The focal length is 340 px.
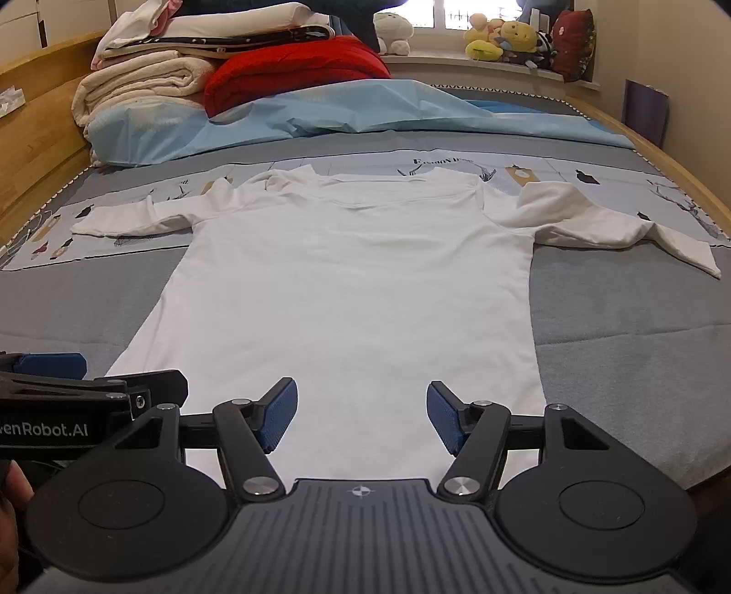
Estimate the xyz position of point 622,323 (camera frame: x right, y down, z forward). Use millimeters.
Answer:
(298, 17, 309)

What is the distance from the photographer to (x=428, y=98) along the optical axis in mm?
766

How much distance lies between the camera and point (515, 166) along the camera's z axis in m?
0.61

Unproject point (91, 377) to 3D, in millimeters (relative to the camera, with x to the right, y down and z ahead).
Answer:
(-324, 82, 310)

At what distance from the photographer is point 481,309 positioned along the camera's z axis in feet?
1.12

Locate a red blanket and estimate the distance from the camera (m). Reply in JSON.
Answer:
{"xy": [292, 68], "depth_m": 0.761}

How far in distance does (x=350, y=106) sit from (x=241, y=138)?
1.026ft

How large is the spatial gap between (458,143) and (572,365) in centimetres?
61.4

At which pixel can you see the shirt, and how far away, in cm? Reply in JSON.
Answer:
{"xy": [357, 292], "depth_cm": 37.2}

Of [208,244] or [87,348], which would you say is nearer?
[87,348]

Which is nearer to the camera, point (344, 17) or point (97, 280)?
point (97, 280)

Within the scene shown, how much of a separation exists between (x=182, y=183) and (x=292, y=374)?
2.028ft

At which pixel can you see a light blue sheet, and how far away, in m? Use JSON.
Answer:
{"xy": [343, 109], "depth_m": 0.797}

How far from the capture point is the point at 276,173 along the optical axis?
59.9cm

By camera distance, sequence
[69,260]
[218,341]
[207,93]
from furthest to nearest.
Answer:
[207,93] > [69,260] > [218,341]

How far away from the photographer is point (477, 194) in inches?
20.44

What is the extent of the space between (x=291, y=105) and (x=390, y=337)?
2.566ft

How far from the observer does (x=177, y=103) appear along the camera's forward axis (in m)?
0.81

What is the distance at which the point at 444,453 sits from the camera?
239 millimetres

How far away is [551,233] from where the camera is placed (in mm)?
407
